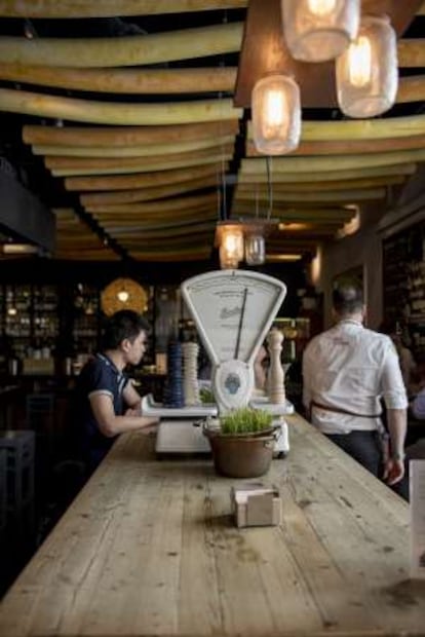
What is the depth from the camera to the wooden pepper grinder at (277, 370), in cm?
272.9
